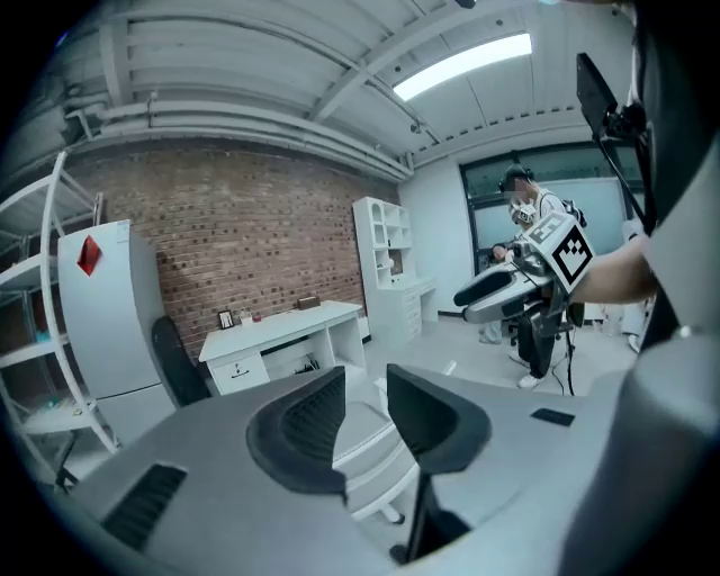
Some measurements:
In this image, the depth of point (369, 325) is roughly 2.3 metres.
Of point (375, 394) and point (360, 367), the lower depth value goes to point (375, 394).
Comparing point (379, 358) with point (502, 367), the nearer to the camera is point (502, 367).
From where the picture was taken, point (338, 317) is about 1.3 metres away.
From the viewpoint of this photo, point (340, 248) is 2.0 metres away.
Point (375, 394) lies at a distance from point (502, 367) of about 1.2 metres.
